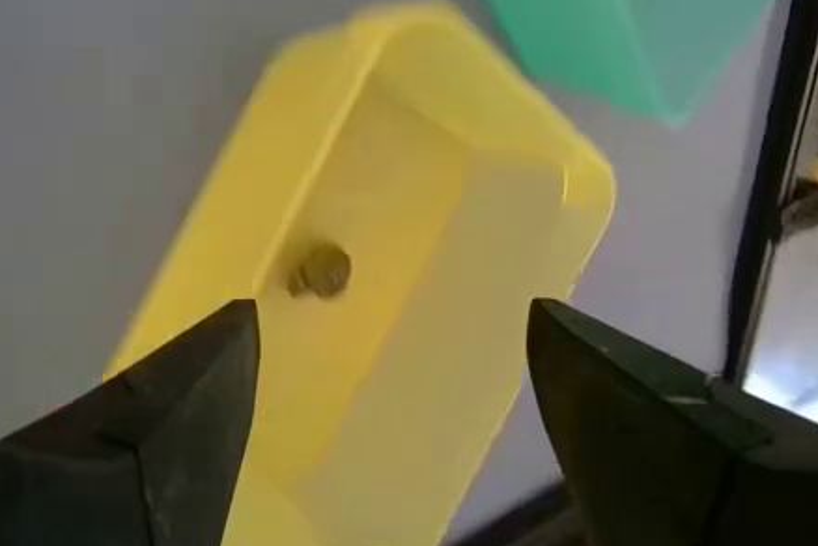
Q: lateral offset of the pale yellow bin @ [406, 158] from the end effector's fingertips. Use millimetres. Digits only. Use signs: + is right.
16
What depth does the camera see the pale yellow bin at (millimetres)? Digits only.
248
